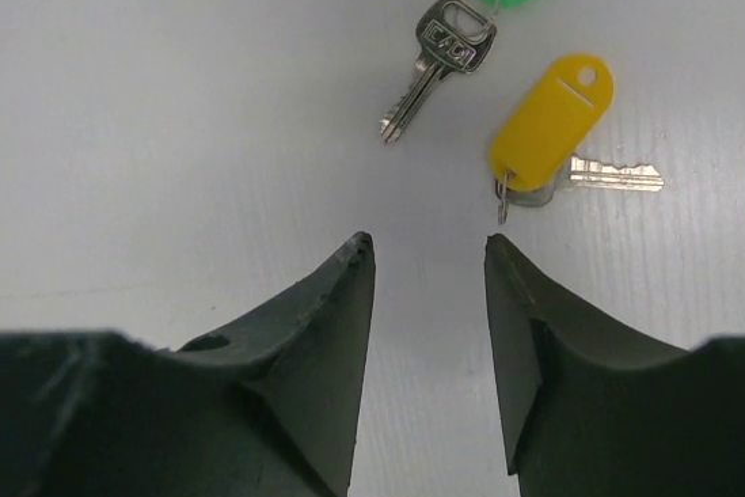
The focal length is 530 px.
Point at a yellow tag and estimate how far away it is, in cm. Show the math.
Pixel: (566, 102)
Edge pixels: (504, 181), (600, 60)
Size in the image = √((600 - 504)² + (181 - 60)²) = 154 px
Actual size ≈ 4.9 cm
Distance from the camera = focal length × actual size / size in the image = 530 × 4.9 / 154 = 16.9 cm
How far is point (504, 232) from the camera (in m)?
0.179
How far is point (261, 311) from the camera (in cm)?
8.9
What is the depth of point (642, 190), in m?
0.170
